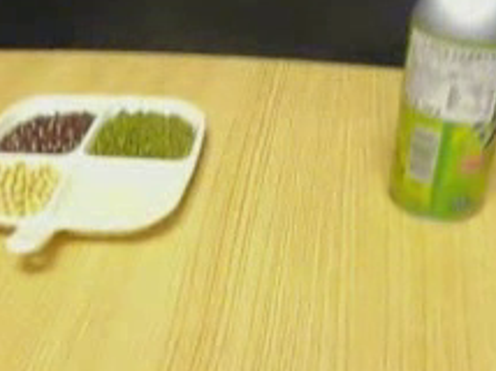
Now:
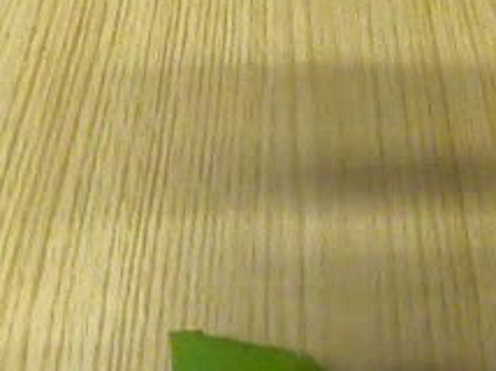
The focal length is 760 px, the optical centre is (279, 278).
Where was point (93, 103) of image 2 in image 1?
out of view
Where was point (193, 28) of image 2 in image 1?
[276, 344]
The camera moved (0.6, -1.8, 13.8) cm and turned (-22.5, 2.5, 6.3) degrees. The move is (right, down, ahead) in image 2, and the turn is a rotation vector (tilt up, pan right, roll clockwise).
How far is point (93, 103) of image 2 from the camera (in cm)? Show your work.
Same point in image 1: out of view, so can't triangulate
Estimated depth ≈ 22.3 cm
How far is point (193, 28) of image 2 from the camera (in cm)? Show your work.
Same point in image 1: (276, 344)
Lens distortion: too large to triangulate
Estimated depth ≈ 23.6 cm
